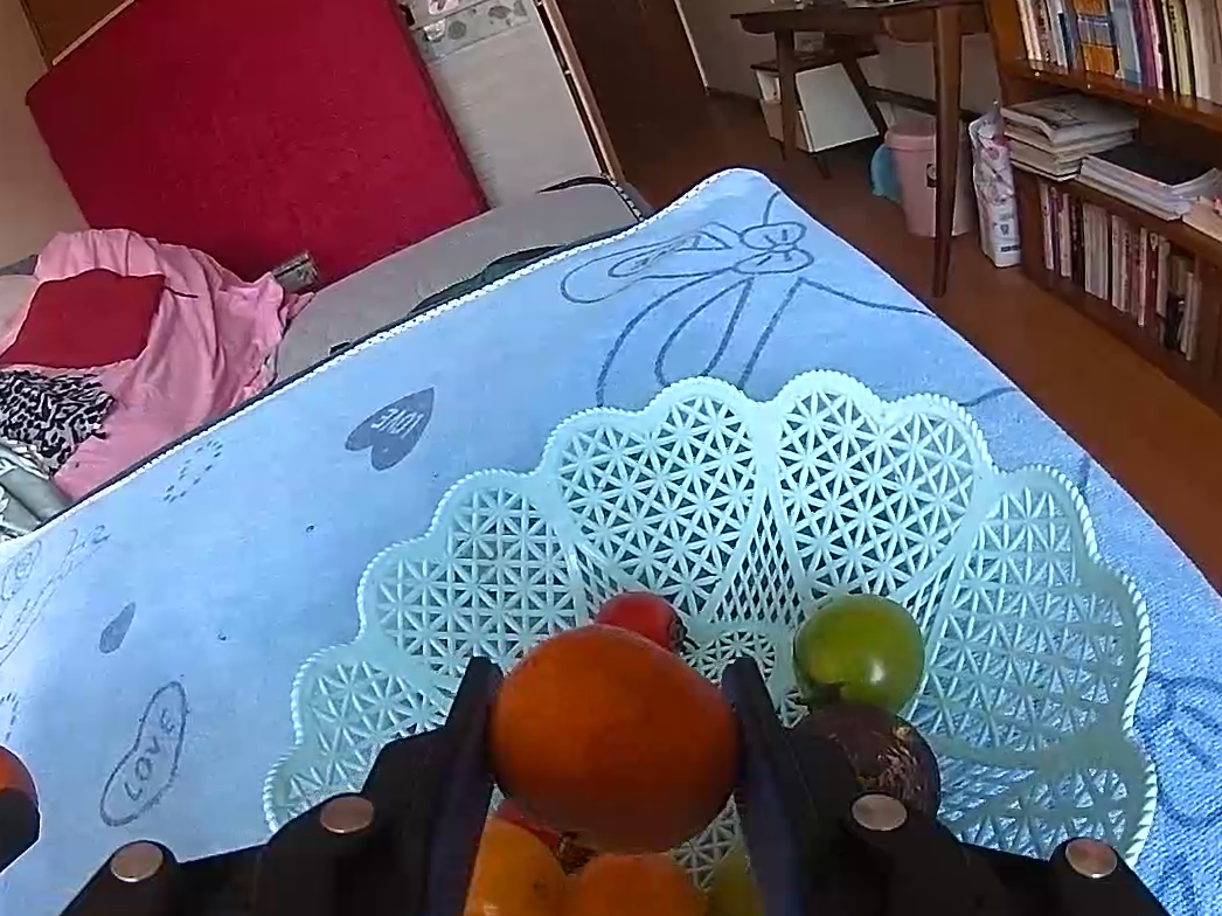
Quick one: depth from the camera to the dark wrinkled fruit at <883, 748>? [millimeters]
145 mm
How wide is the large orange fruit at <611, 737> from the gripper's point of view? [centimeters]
3.6 cm
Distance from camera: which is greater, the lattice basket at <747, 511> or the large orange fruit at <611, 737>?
the lattice basket
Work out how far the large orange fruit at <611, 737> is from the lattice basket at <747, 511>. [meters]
0.148 m
